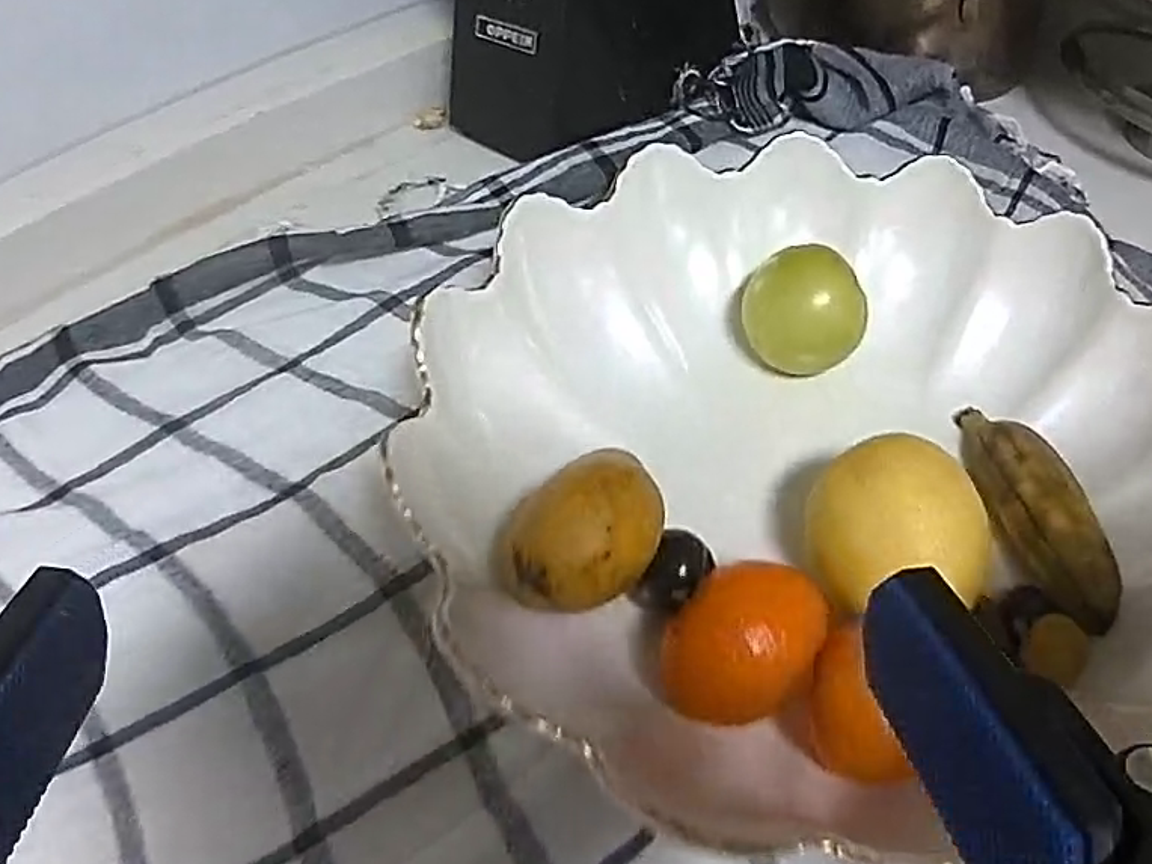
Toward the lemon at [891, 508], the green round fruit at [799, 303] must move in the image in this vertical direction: down.
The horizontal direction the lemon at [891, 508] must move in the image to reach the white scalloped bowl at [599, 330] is left.
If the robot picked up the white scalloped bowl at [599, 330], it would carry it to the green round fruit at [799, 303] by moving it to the right in the frame.
